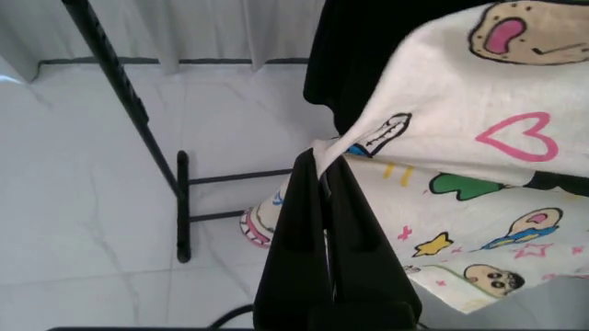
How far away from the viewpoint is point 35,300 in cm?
85.7

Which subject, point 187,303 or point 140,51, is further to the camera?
point 140,51

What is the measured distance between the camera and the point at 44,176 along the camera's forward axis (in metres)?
1.03

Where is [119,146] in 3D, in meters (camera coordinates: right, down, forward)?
(-0.659, -0.076, 1.125)

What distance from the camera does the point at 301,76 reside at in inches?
55.64

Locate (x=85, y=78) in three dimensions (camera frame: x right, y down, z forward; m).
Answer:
(-0.887, -0.377, 1.260)

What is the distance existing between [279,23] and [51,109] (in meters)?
0.99

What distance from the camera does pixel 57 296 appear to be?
86.7 centimetres

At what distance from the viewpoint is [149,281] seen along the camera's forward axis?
91.6cm

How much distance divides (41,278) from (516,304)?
1.53 metres

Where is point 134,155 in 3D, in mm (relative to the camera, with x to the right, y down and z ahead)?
(-594, -40, 1116)

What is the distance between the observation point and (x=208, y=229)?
1.01 meters

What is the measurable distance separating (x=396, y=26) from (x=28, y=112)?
1.37 meters

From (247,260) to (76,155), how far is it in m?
0.74

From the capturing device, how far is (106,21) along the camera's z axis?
1.18m

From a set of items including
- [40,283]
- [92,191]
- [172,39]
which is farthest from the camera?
[172,39]

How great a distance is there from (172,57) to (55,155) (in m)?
0.59

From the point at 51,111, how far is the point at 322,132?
1.08m

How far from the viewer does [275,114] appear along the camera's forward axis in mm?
1296

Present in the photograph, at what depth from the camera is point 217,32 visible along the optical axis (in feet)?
4.22

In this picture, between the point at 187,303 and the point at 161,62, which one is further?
the point at 161,62

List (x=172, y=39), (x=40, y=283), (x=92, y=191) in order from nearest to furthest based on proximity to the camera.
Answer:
1. (x=40, y=283)
2. (x=92, y=191)
3. (x=172, y=39)
